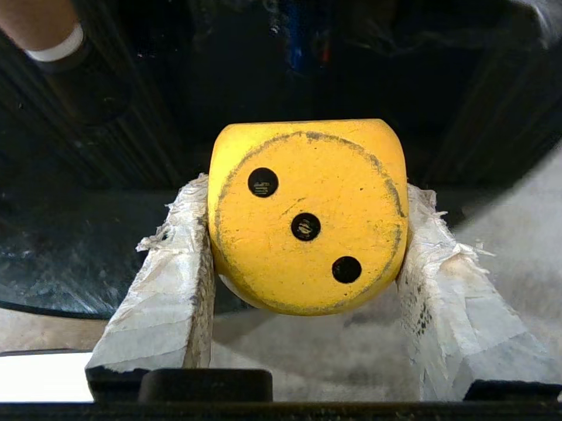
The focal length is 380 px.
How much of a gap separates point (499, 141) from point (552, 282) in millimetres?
486

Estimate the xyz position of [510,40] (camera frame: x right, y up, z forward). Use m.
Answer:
(0.199, 0.148, 0.330)

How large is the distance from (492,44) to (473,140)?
100mm

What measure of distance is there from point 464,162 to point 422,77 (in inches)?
3.42

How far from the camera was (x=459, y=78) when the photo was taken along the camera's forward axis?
0.322 metres

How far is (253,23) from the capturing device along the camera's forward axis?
0.365 meters

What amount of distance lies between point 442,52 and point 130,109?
282 millimetres

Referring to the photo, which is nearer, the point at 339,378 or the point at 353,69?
the point at 353,69

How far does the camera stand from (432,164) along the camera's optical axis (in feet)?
0.963

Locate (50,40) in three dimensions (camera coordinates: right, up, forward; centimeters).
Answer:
(-21.9, 16.1, 34.7)

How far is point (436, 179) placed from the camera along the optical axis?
0.287 meters

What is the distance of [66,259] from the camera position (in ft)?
0.900

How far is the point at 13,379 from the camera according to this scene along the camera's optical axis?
406 millimetres

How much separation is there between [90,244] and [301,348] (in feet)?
1.450

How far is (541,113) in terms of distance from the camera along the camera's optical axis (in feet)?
0.984

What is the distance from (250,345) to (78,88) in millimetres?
469

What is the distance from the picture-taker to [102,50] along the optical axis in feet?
1.202

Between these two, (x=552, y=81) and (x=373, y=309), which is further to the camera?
(x=373, y=309)

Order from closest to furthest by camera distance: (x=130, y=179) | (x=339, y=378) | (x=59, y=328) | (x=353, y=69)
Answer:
1. (x=130, y=179)
2. (x=353, y=69)
3. (x=339, y=378)
4. (x=59, y=328)

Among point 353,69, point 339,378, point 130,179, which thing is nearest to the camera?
point 130,179

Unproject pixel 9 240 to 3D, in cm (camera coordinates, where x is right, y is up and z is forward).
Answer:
(-21.2, -2.3, 28.4)

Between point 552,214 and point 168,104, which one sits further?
point 552,214

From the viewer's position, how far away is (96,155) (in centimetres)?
31.5
